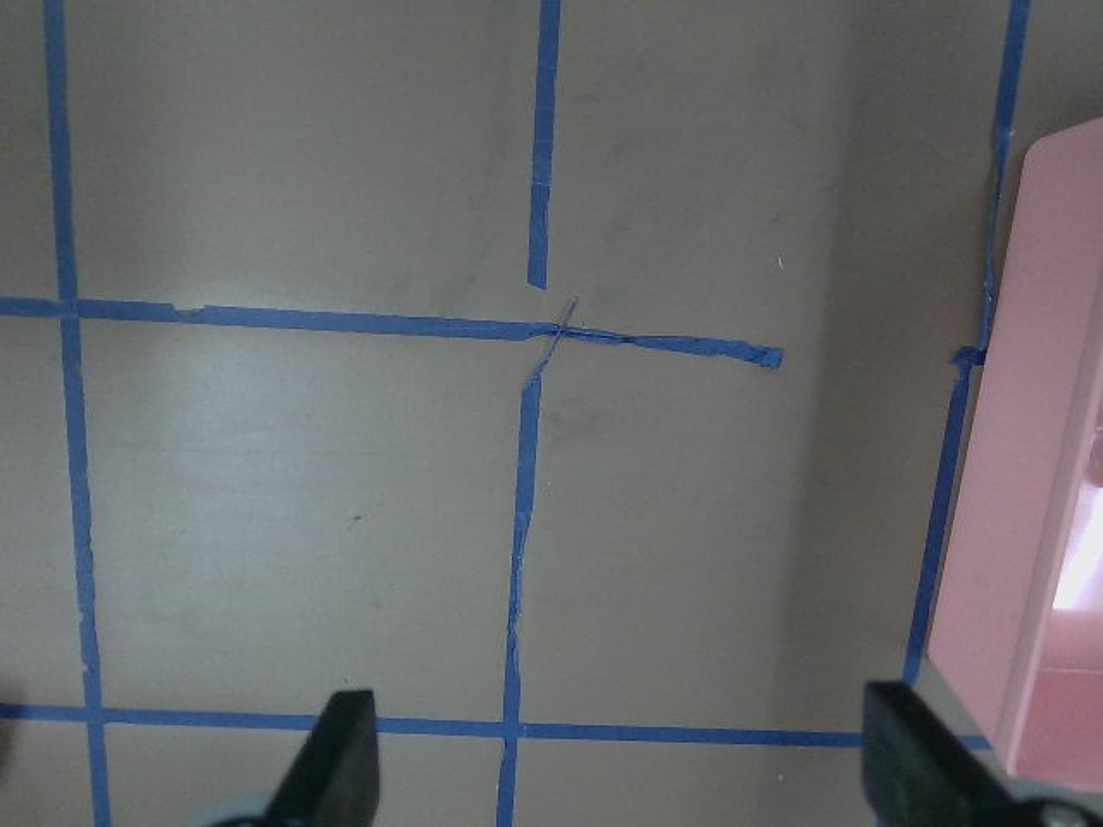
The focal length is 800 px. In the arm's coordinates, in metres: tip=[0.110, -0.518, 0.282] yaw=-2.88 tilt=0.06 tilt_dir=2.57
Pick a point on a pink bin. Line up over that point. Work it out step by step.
Pink bin: at (1017, 638)
Going straight down, the gripper lands at: (560, 446)
Offset right in the picture ~ 0.213 m
Offset up in the picture ~ -0.084 m
Picture right, in the arm's axes = (cos(yaw), sin(yaw)) = (cos(-2.88), sin(-2.88)) = (-0.966, -0.259)
Picture up, in the arm's axes = (-sin(yaw), cos(yaw)) = (0.259, -0.966)
Move = offset right * picture right + offset up * picture up = 0.213 * (-0.966, -0.259) + (-0.084) * (0.259, -0.966) = (-0.228, 0.026) m
Goal = tip + move = (0.110, -0.518) + (-0.228, 0.026) = (-0.118, -0.492) m
Distance to move = sqrt((-0.228)**2 + 0.026**2) = 0.229 m
Lined up already (within 0.02 m)? 0.229 >= 0.02, so no
